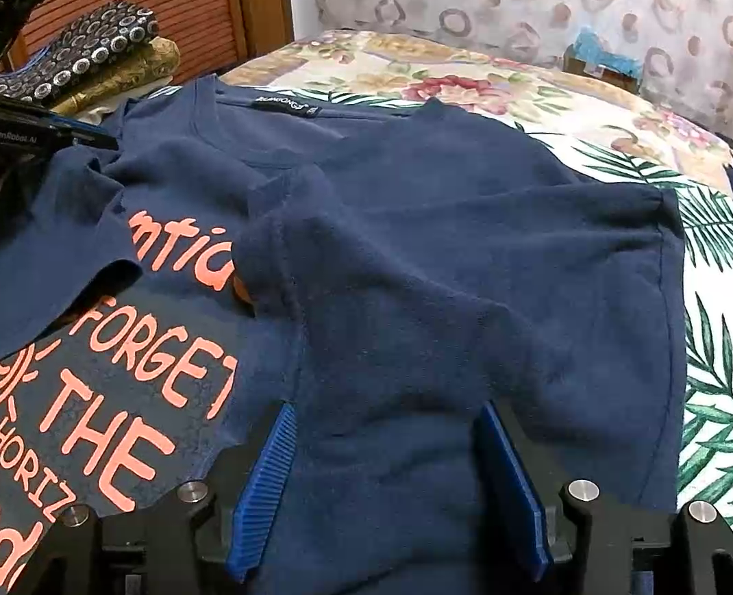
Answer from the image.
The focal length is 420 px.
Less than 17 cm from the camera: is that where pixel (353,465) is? yes
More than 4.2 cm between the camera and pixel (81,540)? yes
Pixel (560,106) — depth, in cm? about 89.0 cm
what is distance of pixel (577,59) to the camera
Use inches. about 52.8 in
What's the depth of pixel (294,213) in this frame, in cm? about 16.1 cm
